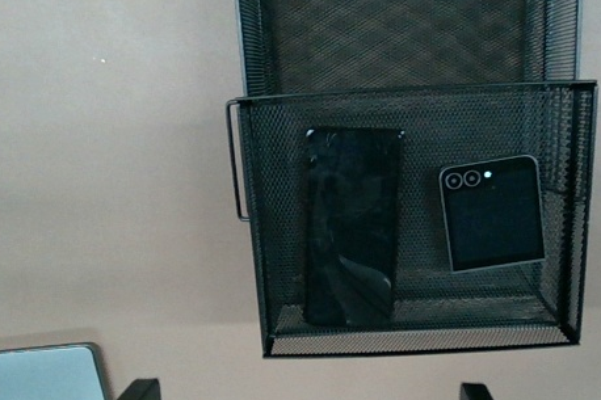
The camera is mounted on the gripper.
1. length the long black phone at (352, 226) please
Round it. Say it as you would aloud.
Fifteen centimetres.
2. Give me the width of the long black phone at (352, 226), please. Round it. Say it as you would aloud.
Seven centimetres.
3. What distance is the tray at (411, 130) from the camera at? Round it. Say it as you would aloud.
Thirty-eight centimetres.
